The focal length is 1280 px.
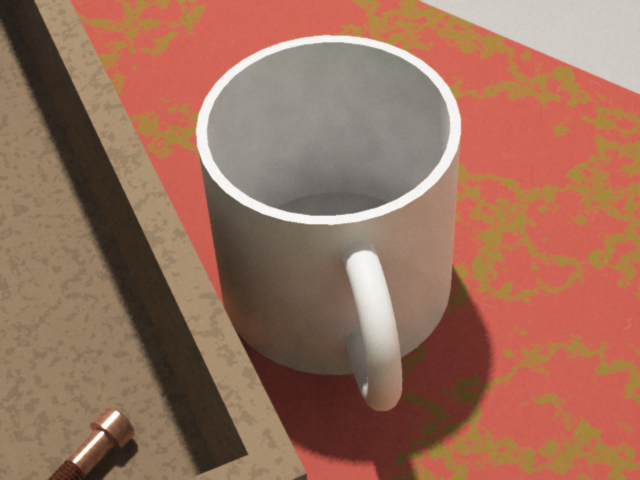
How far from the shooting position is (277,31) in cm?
52.4

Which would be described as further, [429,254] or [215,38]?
[215,38]

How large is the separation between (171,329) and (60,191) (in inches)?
4.39

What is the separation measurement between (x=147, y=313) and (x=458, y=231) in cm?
11.2

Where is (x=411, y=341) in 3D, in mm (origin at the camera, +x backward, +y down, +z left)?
(-417, 33, -30)

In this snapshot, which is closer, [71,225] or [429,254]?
[429,254]

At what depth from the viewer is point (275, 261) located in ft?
1.236

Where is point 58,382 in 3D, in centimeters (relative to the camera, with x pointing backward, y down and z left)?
(-41.5, 4.6, 8.5)

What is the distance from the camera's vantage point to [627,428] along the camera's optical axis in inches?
15.72

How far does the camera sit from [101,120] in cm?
38.9

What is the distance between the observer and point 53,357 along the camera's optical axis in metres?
0.421

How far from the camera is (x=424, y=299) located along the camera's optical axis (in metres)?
0.405

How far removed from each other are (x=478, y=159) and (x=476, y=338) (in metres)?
0.081

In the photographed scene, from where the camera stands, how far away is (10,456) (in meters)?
0.398

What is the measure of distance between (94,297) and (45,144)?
7.8cm

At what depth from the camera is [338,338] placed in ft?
1.314

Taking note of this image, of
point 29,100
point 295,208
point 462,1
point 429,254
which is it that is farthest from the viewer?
point 462,1

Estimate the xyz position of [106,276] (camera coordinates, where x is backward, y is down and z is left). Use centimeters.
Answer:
(-44.2, 1.3, 7.4)

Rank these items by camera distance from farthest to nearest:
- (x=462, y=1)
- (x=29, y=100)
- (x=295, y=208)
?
(x=462, y=1)
(x=29, y=100)
(x=295, y=208)

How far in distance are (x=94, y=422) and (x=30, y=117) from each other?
15.1 centimetres

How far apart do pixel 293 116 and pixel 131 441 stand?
0.119 m

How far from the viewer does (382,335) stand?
352mm

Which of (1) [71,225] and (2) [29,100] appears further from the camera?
(2) [29,100]
